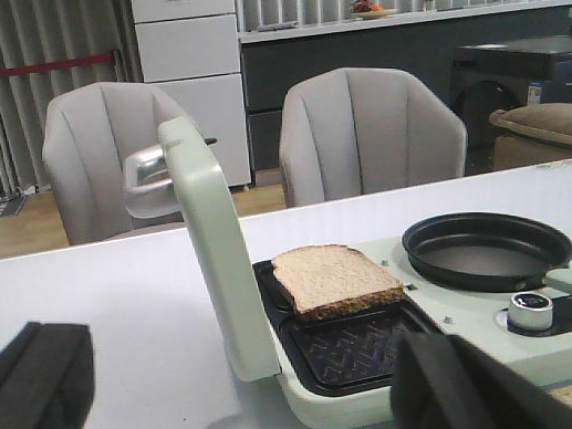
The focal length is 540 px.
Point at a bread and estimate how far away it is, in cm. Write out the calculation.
Pixel: (328, 281)
Opposite edges: (282, 290), (382, 267)
Size in the image = sqrt((382 - 282)^2 + (290 - 267)^2) = 103 px
Physical size ≈ 10.5 cm
Distance = focal length * physical size / size in the image = 540 * 10.5 / 103 = 55.0 cm
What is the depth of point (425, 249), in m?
0.616
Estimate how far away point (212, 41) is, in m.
3.107
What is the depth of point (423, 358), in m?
0.097
